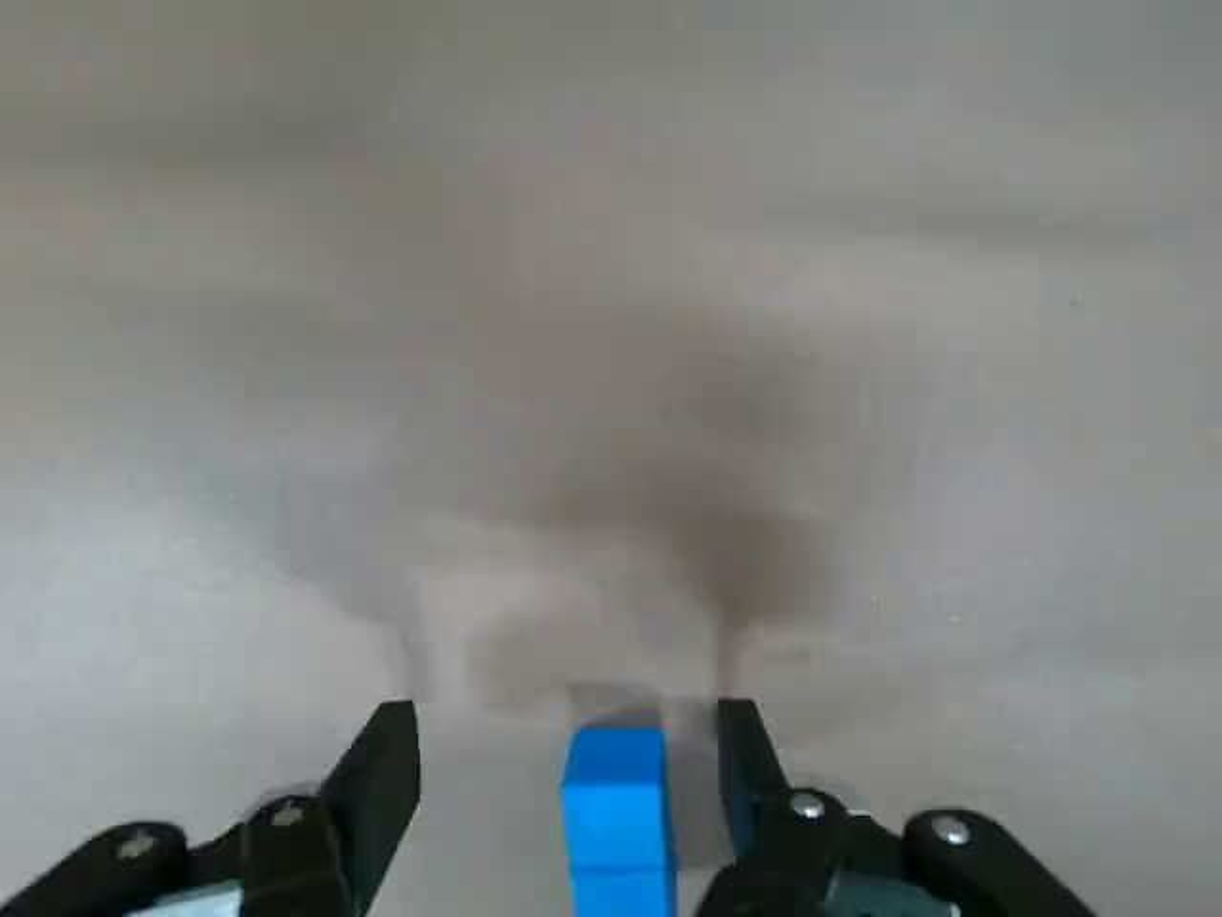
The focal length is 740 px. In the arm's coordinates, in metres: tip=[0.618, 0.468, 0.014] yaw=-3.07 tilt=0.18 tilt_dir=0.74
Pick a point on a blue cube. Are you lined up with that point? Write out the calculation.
Blue cube: pixel (617, 791)
Where the gripper would land: (573, 720)
Gap right in the image ~ 0.012 m
Gap up in the image ~ -0.004 m
Image right, in the arm's axes = (cos(yaw), sin(yaw)) = (cos(-3.07), sin(-3.07)) = (-0.997, -0.072)
Image up, in the arm's axes = (-sin(yaw), cos(yaw)) = (0.072, -0.997)
Move = gap right * image right + gap up * image up = 0.012 * (-0.997, -0.072) + (-0.004) * (0.072, -0.997) = (-0.012, 0.003) m
Target = tip + move = (0.618, 0.468) + (-0.012, 0.003) = (0.606, 0.471) m
Distance to move = sqrt((-0.012)**2 + 0.003**2) = 0.012 m
Lined up (within 0.02 m)? 0.012 < 0.02, so yes
